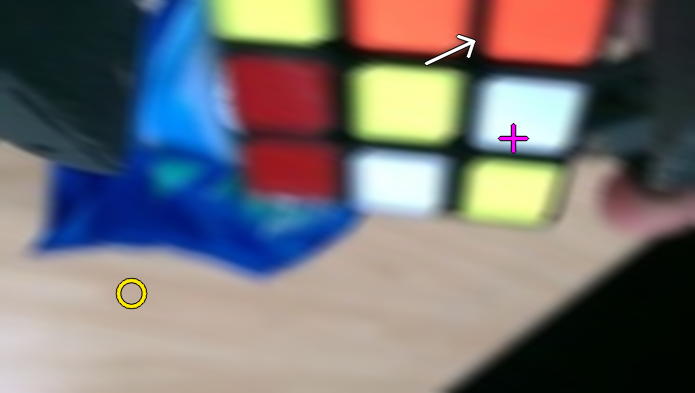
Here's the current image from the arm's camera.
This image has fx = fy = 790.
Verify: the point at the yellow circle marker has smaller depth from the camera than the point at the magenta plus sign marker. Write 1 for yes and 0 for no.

0

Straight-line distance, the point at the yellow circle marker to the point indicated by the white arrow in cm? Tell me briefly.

roughly 31.4 cm

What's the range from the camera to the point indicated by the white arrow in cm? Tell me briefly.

Roughly 10.7 cm from the viewpoint.

